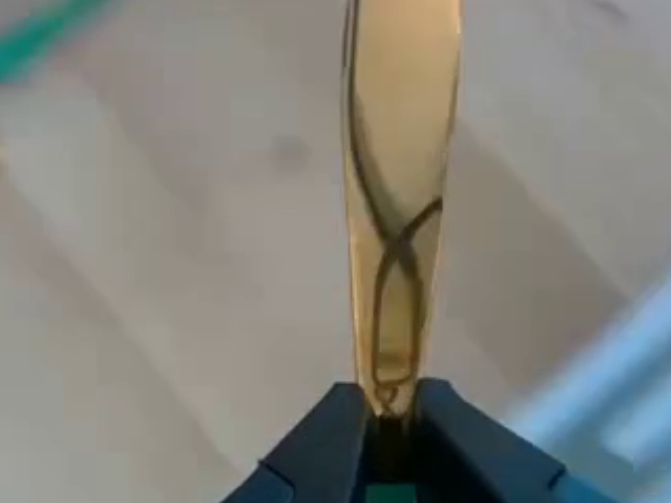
What's the z-distance of pixel (217,288) from the camera? Reply in plain English. Answer: Somewhere near 25 centimetres.
Could you work out the distance between pixel (502,101) and pixel (527,219)? Reply in plain English. Answer: I'd say 4 centimetres.
How far from the camera would you say pixel (527,219) is? Reply in plain English. Answer: 24 centimetres, roughly.
Tell me the distance between pixel (588,317) and pixel (611,139). Reply in plain English. Answer: The distance is about 6 centimetres.
Measure the straight-line distance from pixel (217,288) to pixel (288,164). Reply in plain English. Answer: approx 5 centimetres
How far back from the lens is pixel (502,101)? Reply in plain English. Answer: Somewhere near 24 centimetres.
